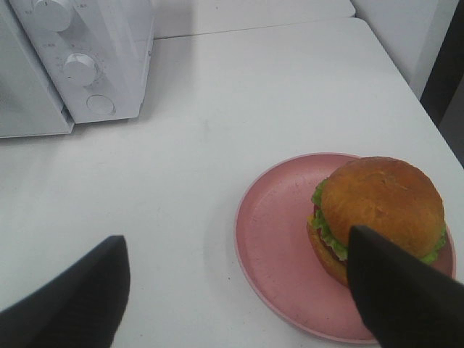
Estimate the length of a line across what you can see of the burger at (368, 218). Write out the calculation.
Actual size ≈ 12.7 cm
Edges: (308, 234), (442, 199)
Size in pixels = √((442 − 308)² + (234 − 199)²) = 138 px
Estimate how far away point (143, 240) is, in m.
0.407
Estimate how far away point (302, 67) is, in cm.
60.9
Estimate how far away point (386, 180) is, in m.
0.273
